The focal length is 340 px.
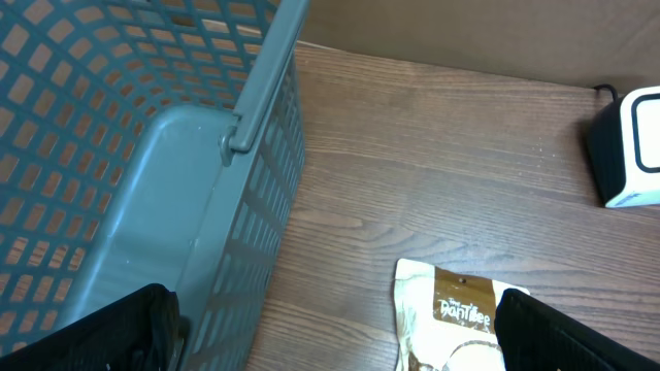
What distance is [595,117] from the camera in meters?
0.408

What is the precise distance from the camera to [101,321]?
70mm

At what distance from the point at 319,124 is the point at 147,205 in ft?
0.836

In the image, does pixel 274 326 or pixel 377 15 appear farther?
pixel 377 15

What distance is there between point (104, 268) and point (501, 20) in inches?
22.60

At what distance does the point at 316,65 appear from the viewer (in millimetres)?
516

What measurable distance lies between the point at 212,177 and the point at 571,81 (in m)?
0.513

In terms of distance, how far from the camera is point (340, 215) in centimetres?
43.8

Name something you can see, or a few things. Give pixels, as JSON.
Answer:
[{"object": "grey mesh basket", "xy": [125, 155]}]

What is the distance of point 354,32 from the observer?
483mm

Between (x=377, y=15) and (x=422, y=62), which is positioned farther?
(x=422, y=62)

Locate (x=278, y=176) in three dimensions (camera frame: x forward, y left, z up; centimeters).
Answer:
(30.5, 4.8, 0.9)

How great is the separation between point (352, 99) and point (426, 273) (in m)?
0.263

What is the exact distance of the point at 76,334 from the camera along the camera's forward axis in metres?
0.064

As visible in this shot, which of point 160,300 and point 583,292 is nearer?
point 160,300

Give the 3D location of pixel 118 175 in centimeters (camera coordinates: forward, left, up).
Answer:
(42.5, 27.4, 1.4)

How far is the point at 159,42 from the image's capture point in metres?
0.350

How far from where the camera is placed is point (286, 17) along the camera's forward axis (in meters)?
0.200
